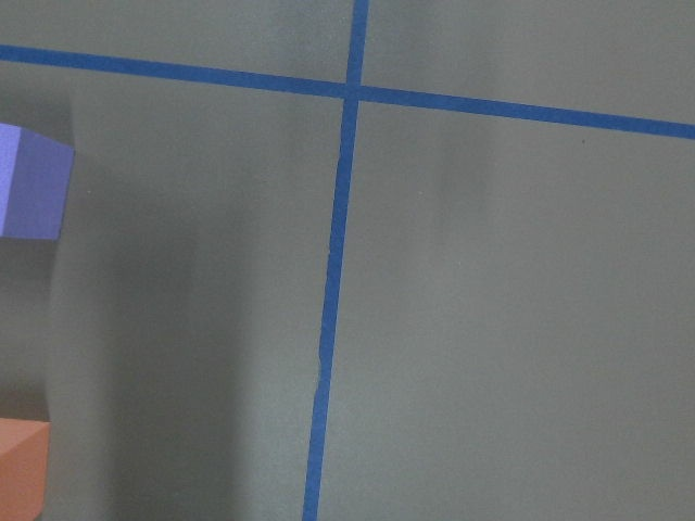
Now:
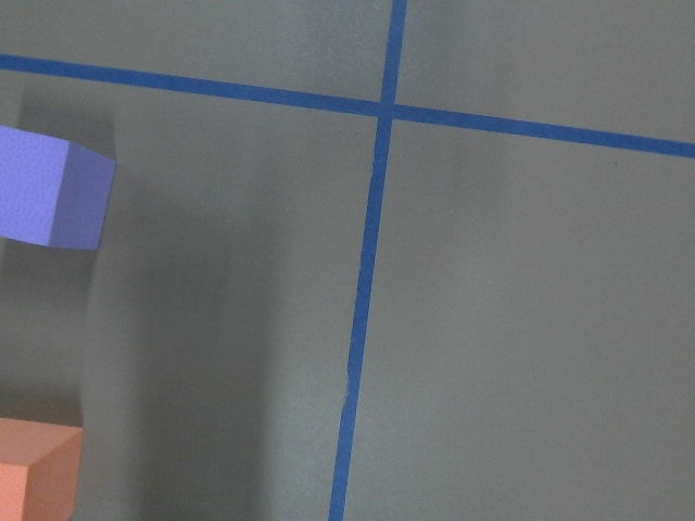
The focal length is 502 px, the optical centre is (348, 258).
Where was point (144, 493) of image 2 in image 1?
[118, 484]
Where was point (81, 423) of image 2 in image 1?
[48, 417]
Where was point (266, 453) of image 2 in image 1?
[241, 436]
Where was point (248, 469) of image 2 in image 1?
[223, 454]
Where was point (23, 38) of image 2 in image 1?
out of view
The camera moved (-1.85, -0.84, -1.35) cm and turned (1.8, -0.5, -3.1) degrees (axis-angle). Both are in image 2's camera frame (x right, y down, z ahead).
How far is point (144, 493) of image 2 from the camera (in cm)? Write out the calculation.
In image 1: (118, 484)
Lens distortion: small
Without the rotation = (118, 484) rotated by (-1.8, 0.5, 3.1) degrees = (108, 489)
Parallax in x = 108 - 144 = -36 px
Pixels from centre = 108 - 348 = -240 px
Depth = (focal length × move right - pixels from centre × move ahead) / parallax = (502 × (-1.85) - (-240) × (-1.35)) / (-36) = (-928.7 - 324) / (-36) = -1252.7 / (-36) = 34.8 cm
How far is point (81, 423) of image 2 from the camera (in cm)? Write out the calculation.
In image 1: (48, 417)
Lens distortion: small
Without the rotation = (48, 417) rotated by (-1.8, 0.5, 3.1) degrees = (42, 417)
Parallax in x = 42 - 81 = -39 px
Pixels from centre = 42 - 348 = -306 px
Depth = (focal length × move right - pixels from centre × move ahead) / parallax = (502 × (-1.85) - (-306) × (-1.35)) / (-39) = (-928.7 - 413.1) / (-39) = -1341.8 / (-39) = 34.4 cm
